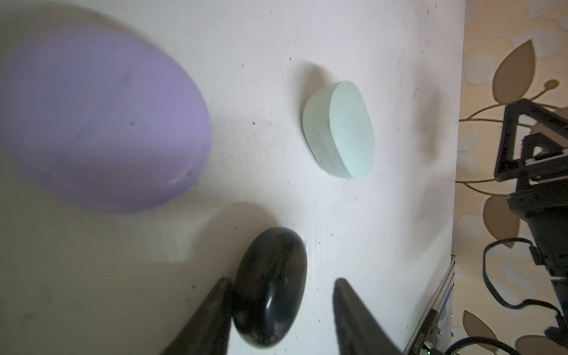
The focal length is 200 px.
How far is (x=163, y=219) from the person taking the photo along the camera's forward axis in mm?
79

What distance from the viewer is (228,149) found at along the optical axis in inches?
3.66

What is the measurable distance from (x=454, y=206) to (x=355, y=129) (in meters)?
0.564

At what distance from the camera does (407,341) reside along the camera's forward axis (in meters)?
0.299

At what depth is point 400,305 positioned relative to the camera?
10.60 inches

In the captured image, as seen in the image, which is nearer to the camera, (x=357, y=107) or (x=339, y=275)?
(x=357, y=107)

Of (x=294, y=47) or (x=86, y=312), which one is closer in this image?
(x=86, y=312)

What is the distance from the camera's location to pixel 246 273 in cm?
8.6

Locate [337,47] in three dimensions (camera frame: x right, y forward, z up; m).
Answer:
(0.038, 0.141, 0.087)

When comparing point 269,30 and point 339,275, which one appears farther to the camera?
point 339,275

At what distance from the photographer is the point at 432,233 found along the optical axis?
0.350 m

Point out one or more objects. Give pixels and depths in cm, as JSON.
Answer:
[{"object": "closed black case", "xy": [270, 288], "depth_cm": 8.3}]

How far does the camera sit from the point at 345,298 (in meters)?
0.080

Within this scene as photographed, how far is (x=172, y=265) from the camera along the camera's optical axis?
82mm

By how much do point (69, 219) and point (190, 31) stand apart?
0.247ft

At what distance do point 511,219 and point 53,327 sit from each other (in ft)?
2.258

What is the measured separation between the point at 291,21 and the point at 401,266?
28.6 centimetres

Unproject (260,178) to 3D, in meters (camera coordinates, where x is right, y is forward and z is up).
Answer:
(-0.012, 0.106, -0.001)
